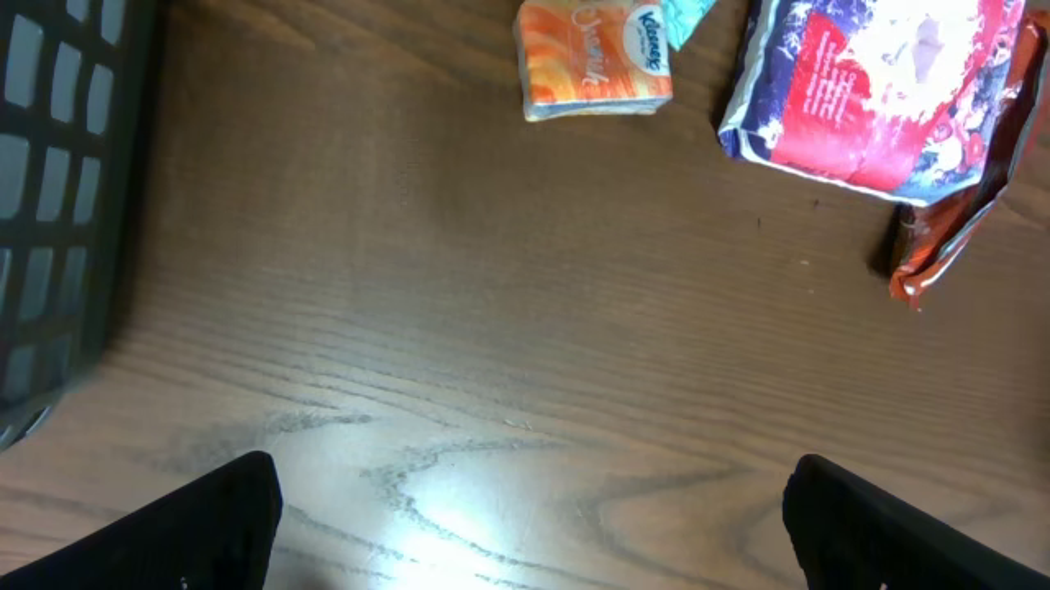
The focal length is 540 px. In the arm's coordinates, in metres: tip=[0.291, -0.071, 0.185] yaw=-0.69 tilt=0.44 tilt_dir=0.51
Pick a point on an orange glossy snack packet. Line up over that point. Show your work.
Orange glossy snack packet: at (593, 41)
Spot straight below the gripper: (464, 339)
Error right in the picture ~ 0.059 m
Error up in the picture ~ 0.150 m
Picture right, in the arm's axes = (cos(yaw), sin(yaw)) = (cos(-0.69), sin(-0.69)) = (0.771, -0.637)
Picture up, in the arm's axes = (-sin(yaw), cos(yaw)) = (0.637, 0.771)
Move = error right * picture right + error up * picture up = 0.059 * (0.771, -0.637) + 0.150 * (0.637, 0.771) = (0.141, 0.078) m
New position = tip + move = (0.291, -0.071) + (0.141, 0.078) = (0.432, 0.007) m
Distance to move = sqrt(0.141**2 + 0.078**2) = 0.161 m
Already lined up (within 0.02 m)? 0.161 >= 0.02, so no
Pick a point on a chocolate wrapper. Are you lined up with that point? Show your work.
Chocolate wrapper: at (939, 226)
Spot straight below the gripper: (464, 339)
Error right in the picture ~ 0.255 m
Error up in the picture ~ 0.065 m
Picture right, in the arm's axes = (cos(yaw), sin(yaw)) = (cos(-0.69), sin(-0.69)) = (0.771, -0.637)
Picture up, in the arm's axes = (-sin(yaw), cos(yaw)) = (0.637, 0.771)
Move = error right * picture right + error up * picture up = 0.255 * (0.771, -0.637) + 0.065 * (0.637, 0.771) = (0.238, -0.112) m
New position = tip + move = (0.291, -0.071) + (0.238, -0.112) = (0.529, -0.183) m
Distance to move = sqrt(0.238**2 + (-0.112)**2) = 0.263 m
Lined up (within 0.02 m)? 0.263 >= 0.02, so no
